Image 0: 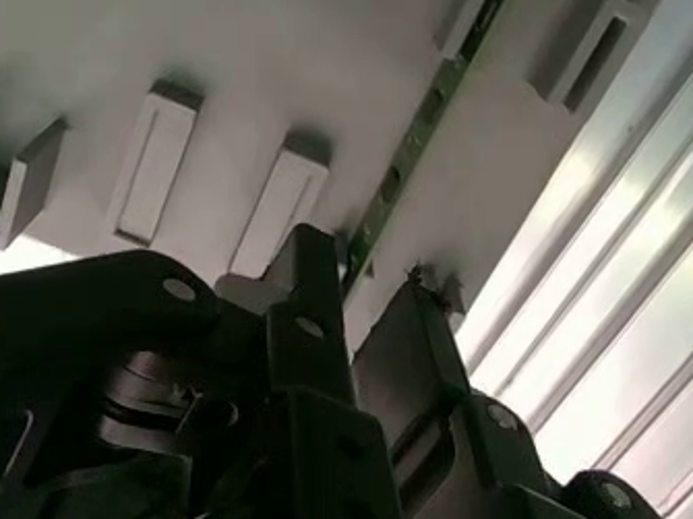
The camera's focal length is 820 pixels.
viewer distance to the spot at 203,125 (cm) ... 28.3
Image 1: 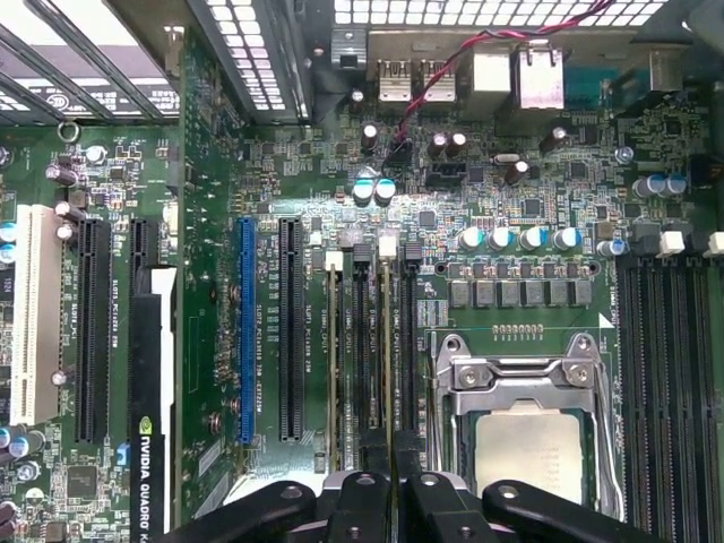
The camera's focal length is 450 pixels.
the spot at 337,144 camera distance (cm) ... 19.4
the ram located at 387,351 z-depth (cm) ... 17.3
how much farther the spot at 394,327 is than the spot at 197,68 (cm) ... 5.5
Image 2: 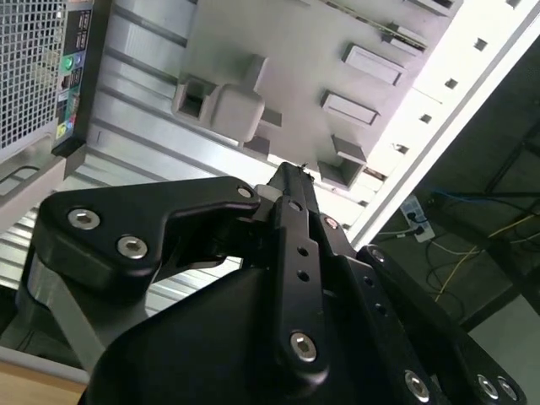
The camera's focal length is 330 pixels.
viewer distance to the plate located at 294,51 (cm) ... 31.5
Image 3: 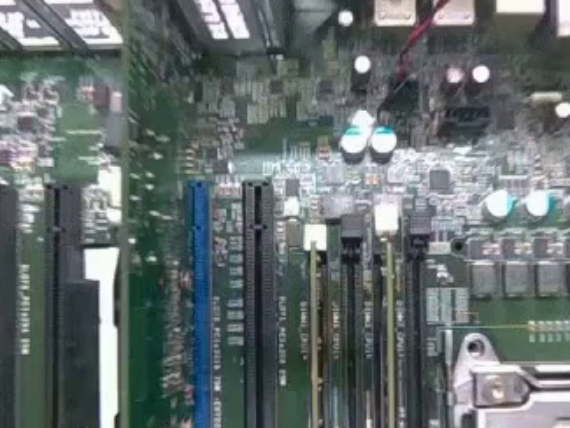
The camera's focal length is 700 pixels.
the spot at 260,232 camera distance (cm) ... 22.7
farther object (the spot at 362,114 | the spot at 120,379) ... spot at 362,114
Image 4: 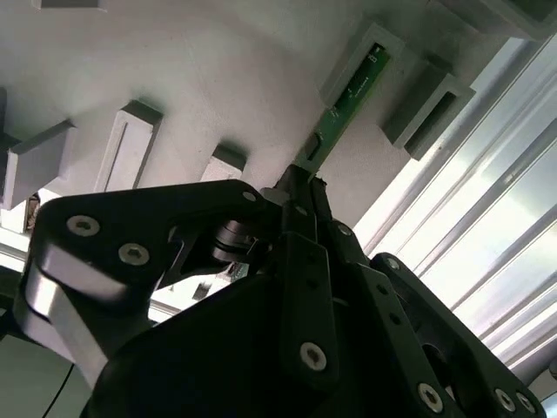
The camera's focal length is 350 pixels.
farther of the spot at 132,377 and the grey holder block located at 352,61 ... grey holder block located at 352,61
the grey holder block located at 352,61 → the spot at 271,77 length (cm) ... 4.0
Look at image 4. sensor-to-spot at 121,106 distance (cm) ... 16.9
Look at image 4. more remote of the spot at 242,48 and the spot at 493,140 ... spot at 493,140
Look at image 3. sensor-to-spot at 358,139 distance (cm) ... 22.6
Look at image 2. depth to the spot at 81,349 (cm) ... 6.7
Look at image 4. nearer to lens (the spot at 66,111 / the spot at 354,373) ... spot at 354,373
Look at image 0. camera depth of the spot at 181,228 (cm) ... 29.8
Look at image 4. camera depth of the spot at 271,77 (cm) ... 15.9
